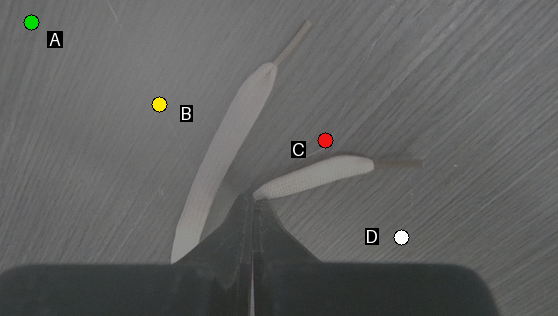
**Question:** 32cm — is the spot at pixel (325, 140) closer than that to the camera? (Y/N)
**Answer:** Y

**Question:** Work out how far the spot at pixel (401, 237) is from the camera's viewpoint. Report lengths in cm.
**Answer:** 15.8

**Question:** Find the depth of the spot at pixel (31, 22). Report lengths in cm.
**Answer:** 11.9

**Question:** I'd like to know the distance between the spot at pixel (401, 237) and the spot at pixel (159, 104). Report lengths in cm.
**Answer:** 11.6

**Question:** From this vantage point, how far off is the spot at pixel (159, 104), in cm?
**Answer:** 13.2

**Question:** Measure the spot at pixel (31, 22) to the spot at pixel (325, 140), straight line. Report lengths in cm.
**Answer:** 11.2

